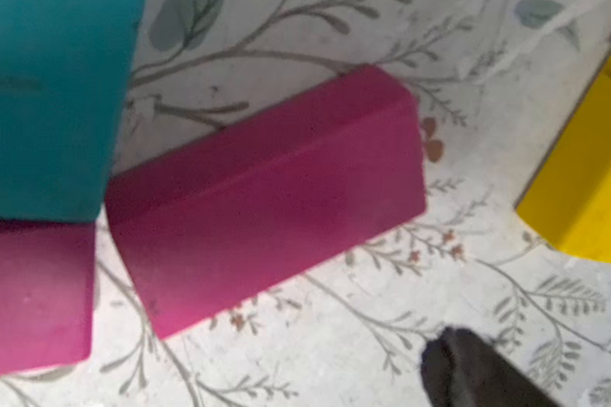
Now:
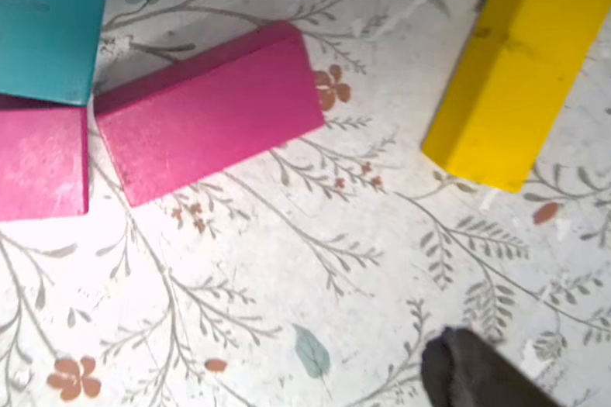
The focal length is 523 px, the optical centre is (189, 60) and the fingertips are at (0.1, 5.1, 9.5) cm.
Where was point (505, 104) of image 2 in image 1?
out of view
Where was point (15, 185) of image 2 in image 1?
out of view
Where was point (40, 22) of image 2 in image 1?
[25, 108]
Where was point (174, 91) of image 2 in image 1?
[226, 185]
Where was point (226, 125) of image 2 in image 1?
[296, 227]
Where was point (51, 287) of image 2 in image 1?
out of view
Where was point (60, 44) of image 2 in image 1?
[59, 138]
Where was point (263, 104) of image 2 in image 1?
[350, 194]
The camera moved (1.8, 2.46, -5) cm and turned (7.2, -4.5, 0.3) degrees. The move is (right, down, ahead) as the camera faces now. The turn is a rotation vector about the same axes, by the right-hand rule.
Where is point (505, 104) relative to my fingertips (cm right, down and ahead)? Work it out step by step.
Same point in image 1: out of view, so can't triangulate
Depth by eye ≈ 15.7 cm
Right of the camera = (x − centre x) × depth ÷ focal length = (505 − 189) × 15.7 ÷ 523 = 9.5 cm
Down from the camera = (y − centre y) × depth ÷ focal length = (104 − 60) × 15.7 ÷ 523 = 1.3 cm
Offset = (right, down, depth) − fingertips = (9.5, 1.3, 15.7) − (0.1, 5.1, 9.5) = (9.4, -3.8, 6.2) cm
Between the fingers? no
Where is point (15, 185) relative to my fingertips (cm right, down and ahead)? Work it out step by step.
Same point in image 1: out of view, so can't triangulate
Depth by eye ≈ 13.5 cm
Right of the camera ≈ -4.5 cm
Down from the camera ≈ 3.0 cm
Offset = (right, down, depth) − fingertips = (-4.5, 3.0, 13.5) − (0.1, 5.1, 9.5) = (-4.6, -2.1, 4.0) cm
Between the fingers? no
